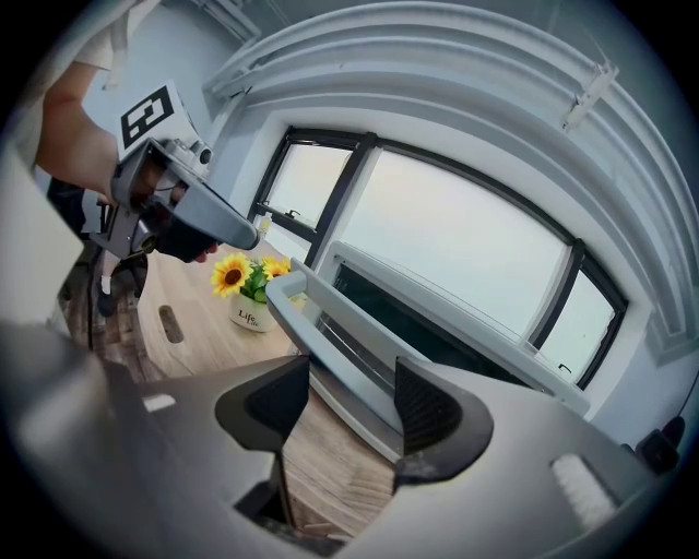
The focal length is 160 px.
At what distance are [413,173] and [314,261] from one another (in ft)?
3.212

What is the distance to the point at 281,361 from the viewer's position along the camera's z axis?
0.251 feet

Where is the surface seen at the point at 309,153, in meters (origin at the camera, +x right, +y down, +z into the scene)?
(-0.391, -1.156, 1.294)

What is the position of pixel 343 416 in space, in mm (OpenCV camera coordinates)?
(-14, 232, 227)

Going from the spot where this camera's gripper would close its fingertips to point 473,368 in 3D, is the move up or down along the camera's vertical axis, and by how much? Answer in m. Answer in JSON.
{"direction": "down", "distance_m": 0.060}

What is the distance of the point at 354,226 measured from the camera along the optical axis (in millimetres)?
1201

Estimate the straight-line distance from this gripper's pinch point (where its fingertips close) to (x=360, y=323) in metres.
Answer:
0.027

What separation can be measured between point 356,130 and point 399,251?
3.378 ft

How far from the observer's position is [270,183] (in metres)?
1.450

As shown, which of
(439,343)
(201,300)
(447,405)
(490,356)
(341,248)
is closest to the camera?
(447,405)

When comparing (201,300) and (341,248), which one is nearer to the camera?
(341,248)

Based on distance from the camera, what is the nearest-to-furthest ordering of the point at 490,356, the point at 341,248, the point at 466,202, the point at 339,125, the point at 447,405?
the point at 447,405
the point at 490,356
the point at 341,248
the point at 466,202
the point at 339,125

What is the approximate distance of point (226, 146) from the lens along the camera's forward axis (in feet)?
4.084

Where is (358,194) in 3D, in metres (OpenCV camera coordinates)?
(0.053, -0.624, 1.164)

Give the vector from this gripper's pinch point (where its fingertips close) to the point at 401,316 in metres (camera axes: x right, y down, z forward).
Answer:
(0.073, -0.002, 0.103)

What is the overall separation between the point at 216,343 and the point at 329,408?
0.827 feet

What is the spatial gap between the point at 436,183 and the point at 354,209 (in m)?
0.614

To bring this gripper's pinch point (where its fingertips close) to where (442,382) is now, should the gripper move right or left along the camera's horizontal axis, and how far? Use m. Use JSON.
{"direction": "right", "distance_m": 0.043}

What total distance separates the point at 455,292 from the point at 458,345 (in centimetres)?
97.3

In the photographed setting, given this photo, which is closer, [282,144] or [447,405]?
[447,405]

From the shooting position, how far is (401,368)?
0.080m

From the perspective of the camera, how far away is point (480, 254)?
0.901m

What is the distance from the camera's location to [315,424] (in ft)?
0.710

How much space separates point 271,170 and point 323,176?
24.77 inches

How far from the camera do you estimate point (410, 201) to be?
103.9 cm

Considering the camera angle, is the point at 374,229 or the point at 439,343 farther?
the point at 374,229

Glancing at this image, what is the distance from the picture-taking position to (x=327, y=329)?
26.3cm
